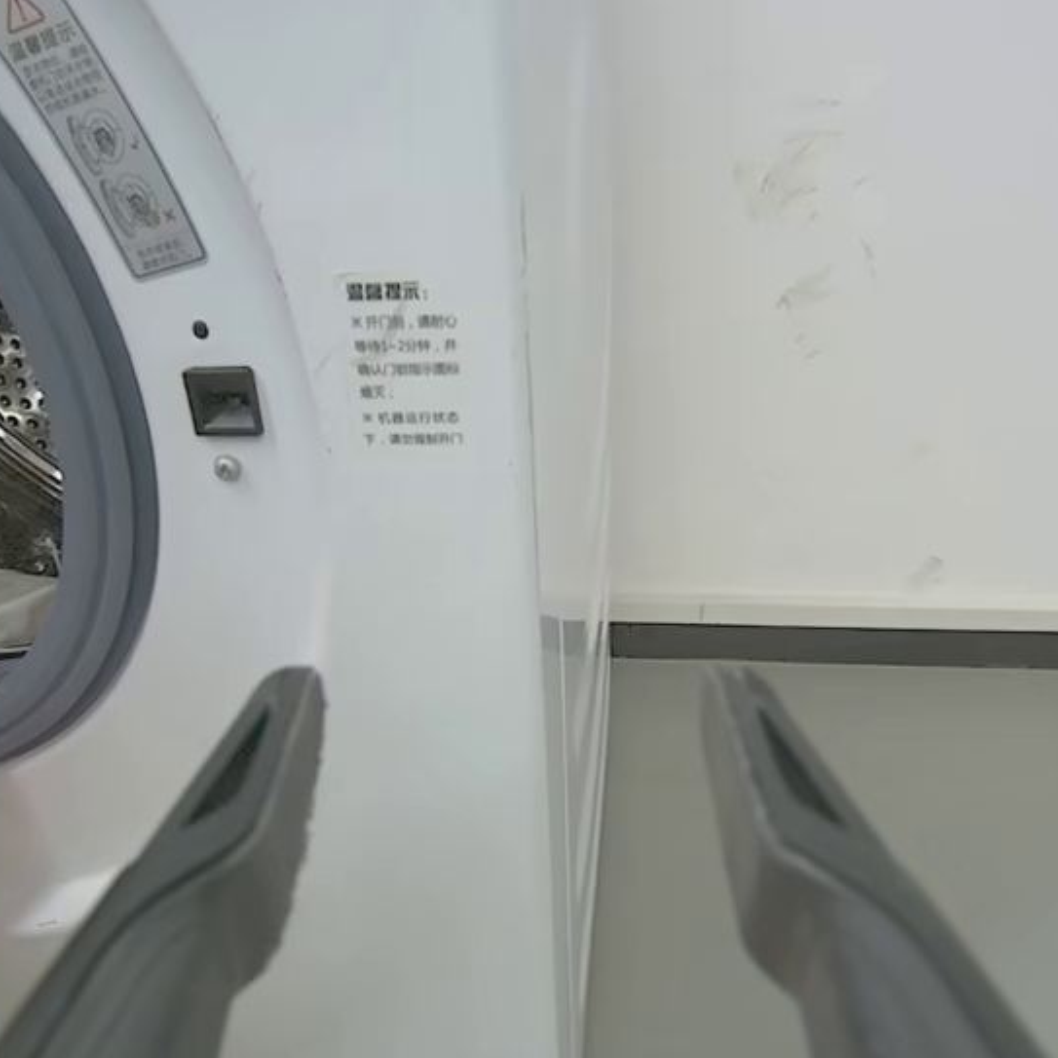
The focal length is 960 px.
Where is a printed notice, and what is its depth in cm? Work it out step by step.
Location: (402, 328)
Edges: (398, 274), (415, 451)
Size in the image = √((415 − 398)² + (451 − 274)²) = 178 px
Actual size ≈ 4.9 cm
Distance = focal length × actual size ÷ size in the image = 960 × 4.9 ÷ 178 = 26.4 cm
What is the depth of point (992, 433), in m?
0.834
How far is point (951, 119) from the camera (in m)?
0.712
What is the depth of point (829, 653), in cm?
97.9
